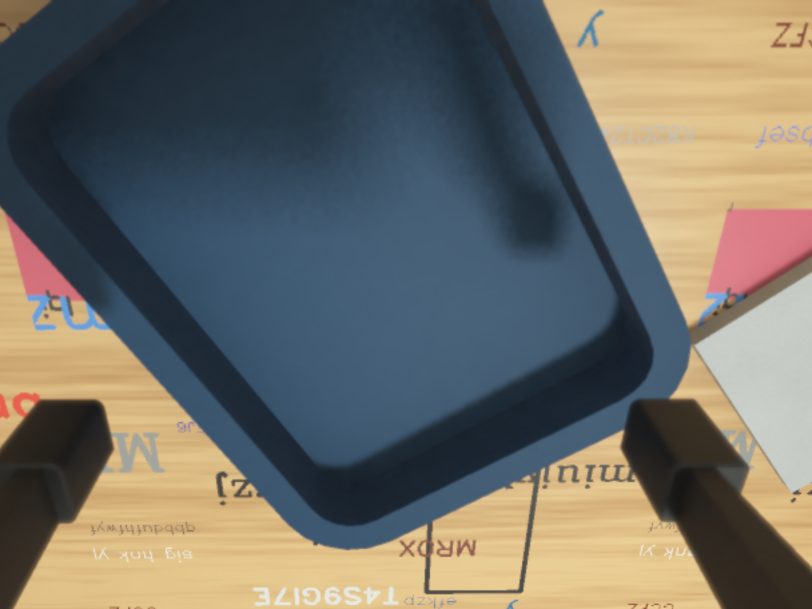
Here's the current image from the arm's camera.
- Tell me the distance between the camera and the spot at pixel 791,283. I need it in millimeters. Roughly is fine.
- ~150 mm
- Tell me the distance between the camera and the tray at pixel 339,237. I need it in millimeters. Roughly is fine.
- ~146 mm
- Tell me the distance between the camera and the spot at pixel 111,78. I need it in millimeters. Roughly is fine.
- ~131 mm
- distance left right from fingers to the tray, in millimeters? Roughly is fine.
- 6 mm left
